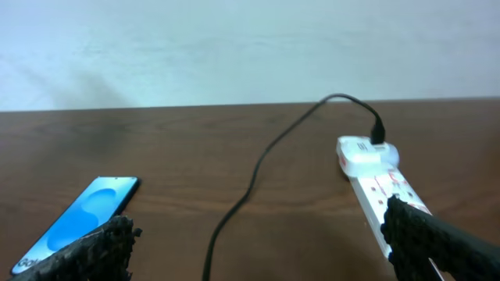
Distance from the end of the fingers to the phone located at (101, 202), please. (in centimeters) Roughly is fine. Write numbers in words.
Thirty-one centimetres
